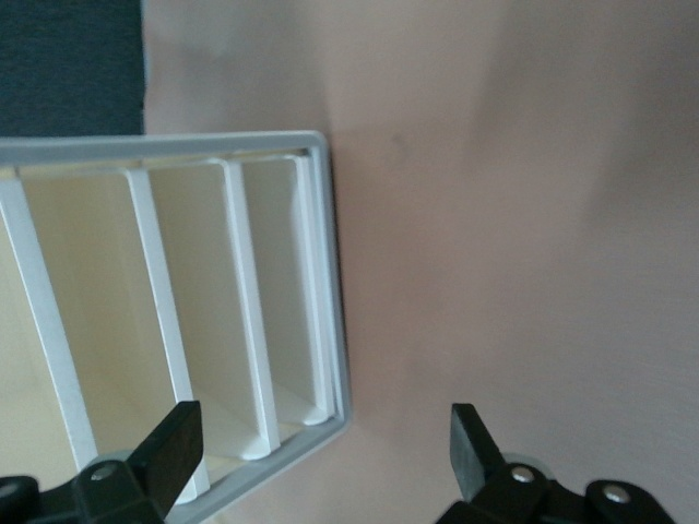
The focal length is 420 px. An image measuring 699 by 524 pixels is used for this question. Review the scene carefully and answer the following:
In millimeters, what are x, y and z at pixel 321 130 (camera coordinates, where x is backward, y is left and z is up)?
(-367, 27, 118)

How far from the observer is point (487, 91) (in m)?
0.253

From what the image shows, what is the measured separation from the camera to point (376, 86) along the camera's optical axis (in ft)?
1.029

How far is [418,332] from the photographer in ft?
1.094

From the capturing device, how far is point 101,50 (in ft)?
2.239

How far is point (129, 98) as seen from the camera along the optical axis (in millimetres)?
706

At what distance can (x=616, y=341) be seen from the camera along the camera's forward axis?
228 millimetres

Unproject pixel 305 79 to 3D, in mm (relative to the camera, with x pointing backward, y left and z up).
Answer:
(-369, 42, 164)

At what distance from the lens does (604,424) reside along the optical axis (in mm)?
242

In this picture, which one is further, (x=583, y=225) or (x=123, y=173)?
(x=123, y=173)

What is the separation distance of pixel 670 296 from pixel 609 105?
9.9cm

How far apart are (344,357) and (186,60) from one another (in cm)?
41.4

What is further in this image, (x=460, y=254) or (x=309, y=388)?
(x=309, y=388)

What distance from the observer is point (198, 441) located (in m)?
0.149

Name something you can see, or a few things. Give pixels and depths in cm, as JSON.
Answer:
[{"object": "cabinet", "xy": [165, 317], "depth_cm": 28.6}]

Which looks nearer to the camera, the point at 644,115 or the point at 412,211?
the point at 644,115

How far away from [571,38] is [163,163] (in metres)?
0.250

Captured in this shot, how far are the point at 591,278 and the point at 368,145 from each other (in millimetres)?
186
